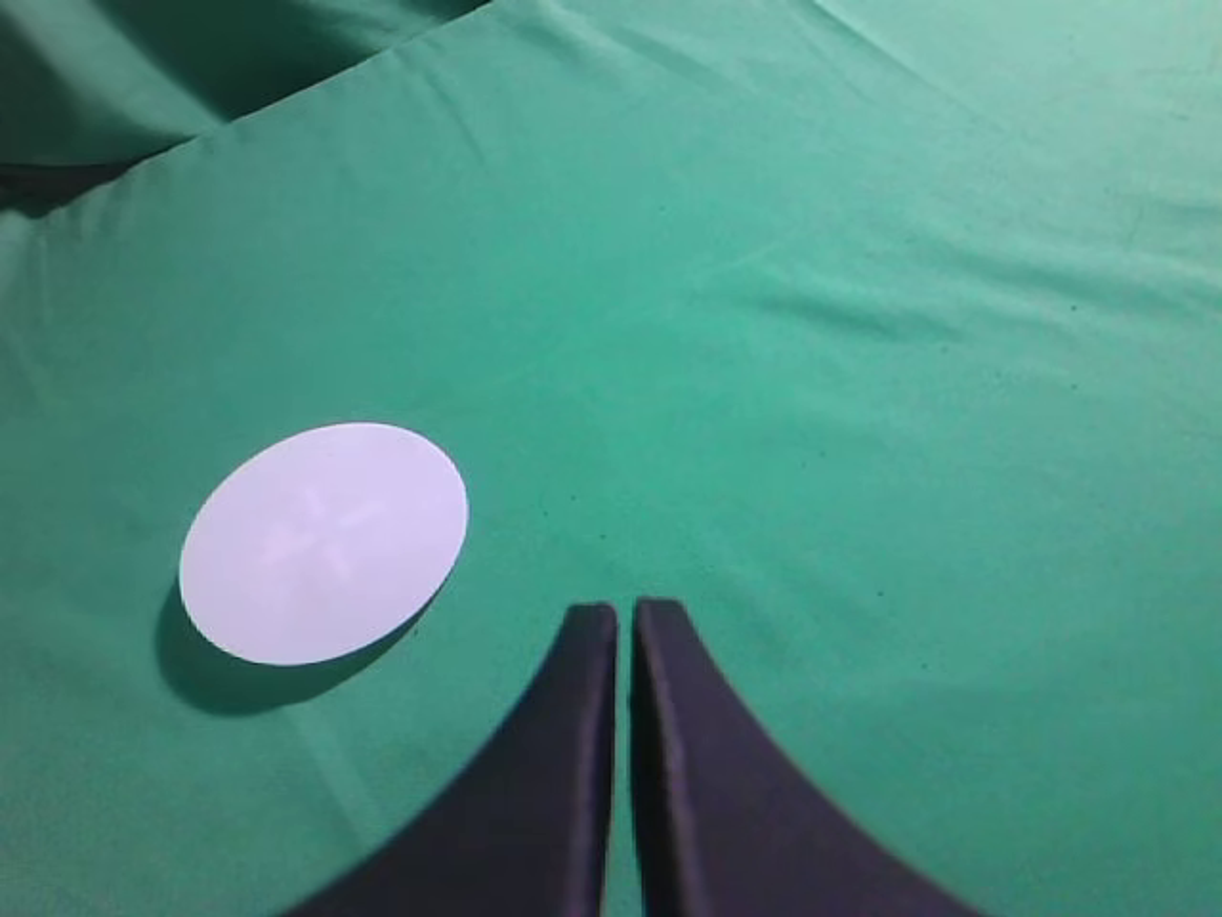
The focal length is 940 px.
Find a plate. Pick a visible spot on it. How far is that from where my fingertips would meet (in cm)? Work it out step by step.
Where the fingertips would meet: at (628, 673), depth ≈ 12.0 cm
Plate: at (321, 545), depth ≈ 38.7 cm
Forward = object depth - fingertip depth = 38.7 - 12.0 = 26.7 cm
Right of the fingertips ≈ -12.1 cm
Down from the fingertips ≈ 1.7 cm
Straight-line distance = √(forward² + right² + down²) = √(26.7² + (-12.1)² + 1.7²) = 29.4 cm
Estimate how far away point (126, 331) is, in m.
0.53
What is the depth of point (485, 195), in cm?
53.4
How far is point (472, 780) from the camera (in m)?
0.08
